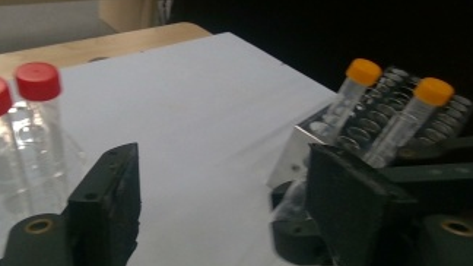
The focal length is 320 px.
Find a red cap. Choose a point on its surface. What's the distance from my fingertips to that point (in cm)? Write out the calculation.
Where the fingertips would meet: at (219, 167), depth: about 11.2 cm
Red cap: at (37, 78), depth: about 15.2 cm
Ahead = object depth - fingertip depth = 15.2 - 11.2 = 4.0 cm
Right of the fingertips: about -8.4 cm
Down from the fingertips: about -4.2 cm
Distance = sqrt(ahead^2 + right^2 + down^2) = sqrt(4.0^2 + (-8.4)^2 + (-4.2)^2) = 10.2 cm
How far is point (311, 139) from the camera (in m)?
0.26
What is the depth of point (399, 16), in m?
0.79
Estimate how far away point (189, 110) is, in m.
0.38
